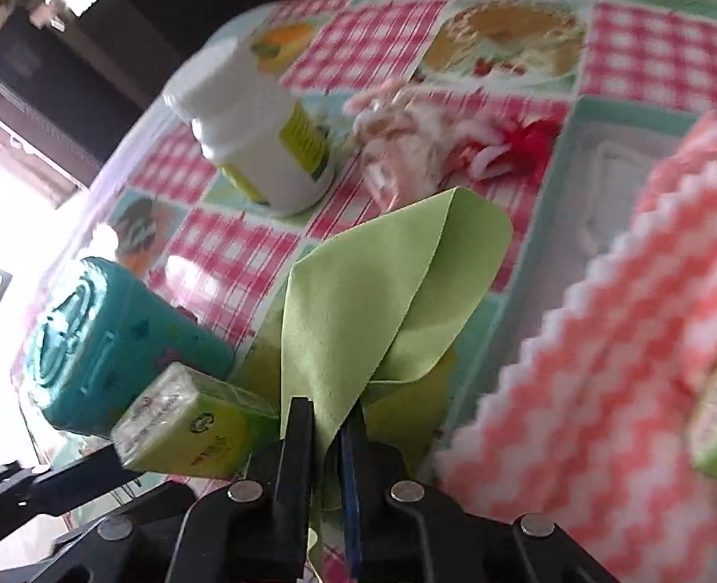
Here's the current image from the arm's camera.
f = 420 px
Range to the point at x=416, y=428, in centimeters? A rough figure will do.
16

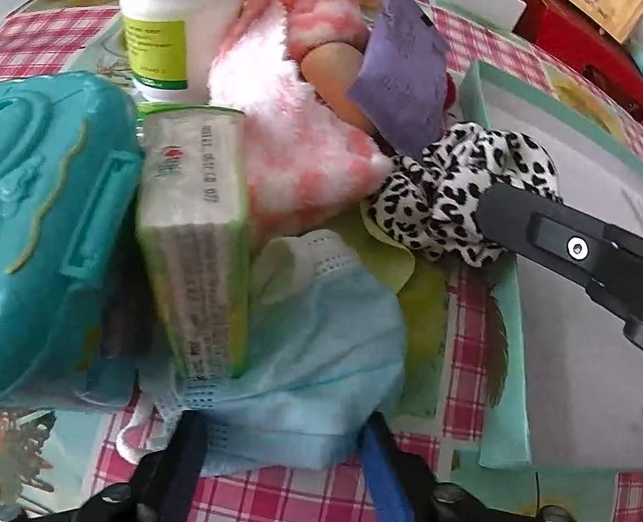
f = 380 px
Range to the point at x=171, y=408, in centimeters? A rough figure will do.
11

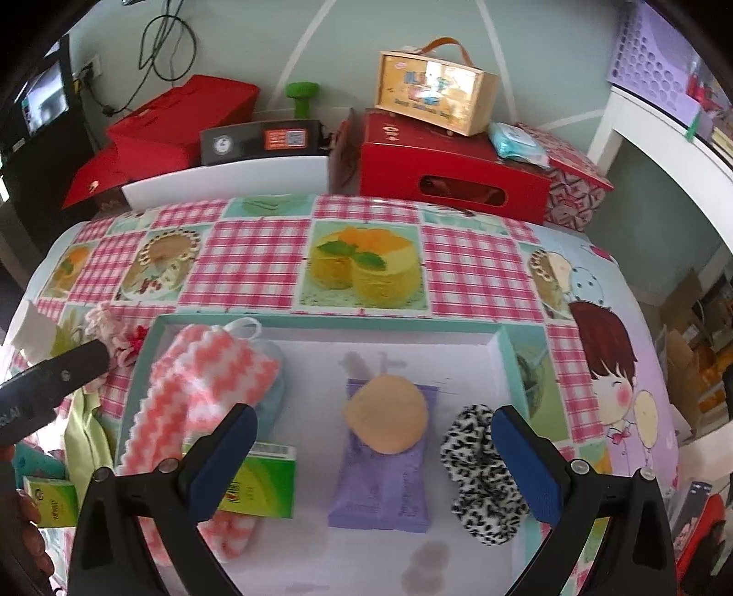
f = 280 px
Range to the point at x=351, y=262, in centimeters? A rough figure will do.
27

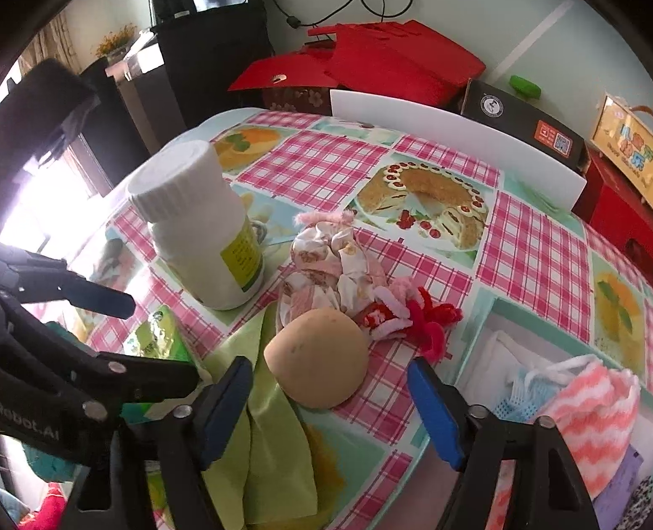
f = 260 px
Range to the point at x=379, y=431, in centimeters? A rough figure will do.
11

